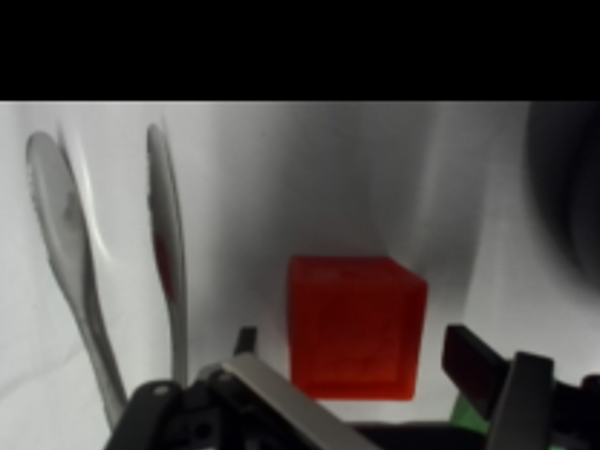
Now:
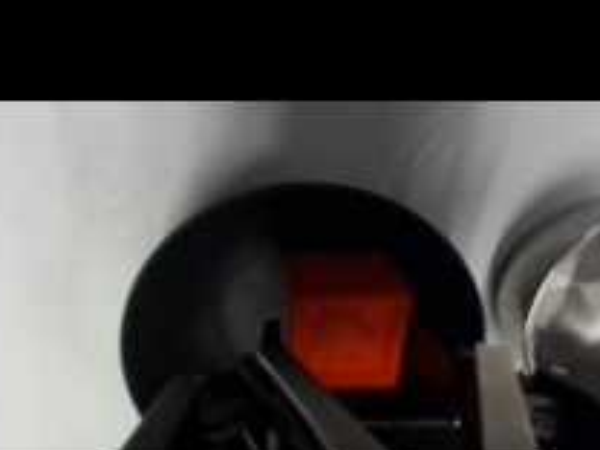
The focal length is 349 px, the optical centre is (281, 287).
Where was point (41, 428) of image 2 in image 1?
hidden
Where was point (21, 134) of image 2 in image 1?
out of view
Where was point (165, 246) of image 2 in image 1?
out of view
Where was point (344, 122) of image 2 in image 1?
out of view
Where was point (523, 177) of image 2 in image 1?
out of view
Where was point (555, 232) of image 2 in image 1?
out of view
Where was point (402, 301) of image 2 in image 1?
moved
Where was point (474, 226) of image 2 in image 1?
out of view
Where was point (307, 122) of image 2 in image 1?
out of view
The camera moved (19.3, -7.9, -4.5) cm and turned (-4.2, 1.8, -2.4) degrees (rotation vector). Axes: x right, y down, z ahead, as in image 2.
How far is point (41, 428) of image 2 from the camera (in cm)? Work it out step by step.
In image 1: hidden, so can't triangulate
Depth by eye ≈ 25.3 cm
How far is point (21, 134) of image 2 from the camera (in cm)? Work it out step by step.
In image 1: out of view, so can't triangulate
Depth by eye ≈ 18.8 cm
